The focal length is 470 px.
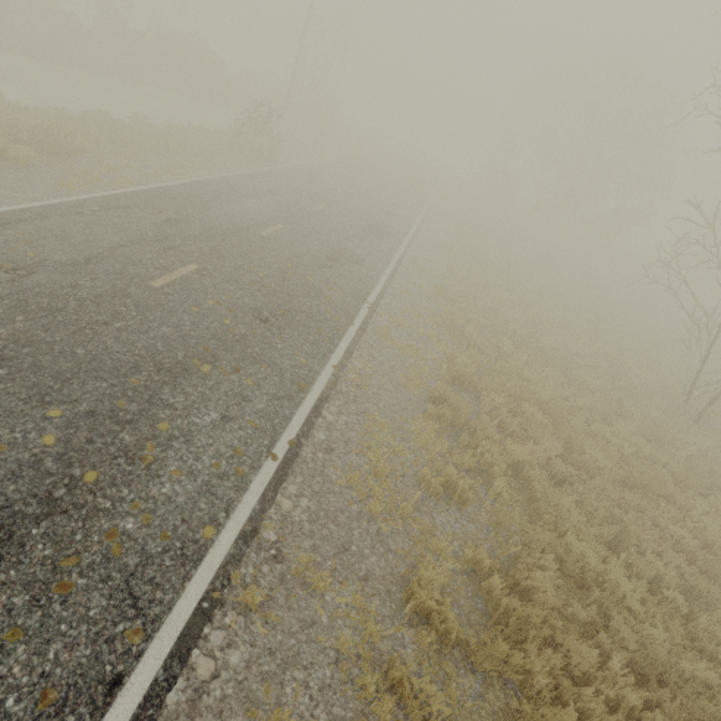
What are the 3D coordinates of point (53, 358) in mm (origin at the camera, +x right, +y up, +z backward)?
(-4093, 42, -6091)

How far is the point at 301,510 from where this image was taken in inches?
242

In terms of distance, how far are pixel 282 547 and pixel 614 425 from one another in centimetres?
933

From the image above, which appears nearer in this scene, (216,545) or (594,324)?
(216,545)

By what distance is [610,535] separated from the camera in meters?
8.17

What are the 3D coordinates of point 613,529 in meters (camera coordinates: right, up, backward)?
(4.20, -2.78, -8.32)

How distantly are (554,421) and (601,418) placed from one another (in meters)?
1.31

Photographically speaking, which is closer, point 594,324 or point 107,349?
point 107,349

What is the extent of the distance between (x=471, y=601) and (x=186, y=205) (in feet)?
38.1

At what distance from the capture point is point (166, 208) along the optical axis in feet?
39.1

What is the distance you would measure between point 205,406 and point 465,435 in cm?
465

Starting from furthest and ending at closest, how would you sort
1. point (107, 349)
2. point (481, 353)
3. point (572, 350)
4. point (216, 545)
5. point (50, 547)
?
point (572, 350), point (481, 353), point (107, 349), point (216, 545), point (50, 547)

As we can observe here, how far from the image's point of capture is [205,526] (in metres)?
5.21

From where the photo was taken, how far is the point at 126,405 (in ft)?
19.7

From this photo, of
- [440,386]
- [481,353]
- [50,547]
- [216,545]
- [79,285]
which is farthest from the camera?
[481,353]

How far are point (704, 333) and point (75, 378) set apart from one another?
31507mm

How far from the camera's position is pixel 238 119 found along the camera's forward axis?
70.1ft

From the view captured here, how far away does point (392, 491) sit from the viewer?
704 centimetres

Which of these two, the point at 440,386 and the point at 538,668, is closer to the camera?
the point at 538,668

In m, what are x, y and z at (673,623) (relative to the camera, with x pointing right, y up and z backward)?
(4.25, -3.55, -6.94)

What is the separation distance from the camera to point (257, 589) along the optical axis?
4820mm

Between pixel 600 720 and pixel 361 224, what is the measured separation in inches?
631

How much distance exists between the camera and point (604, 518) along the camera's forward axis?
8387mm
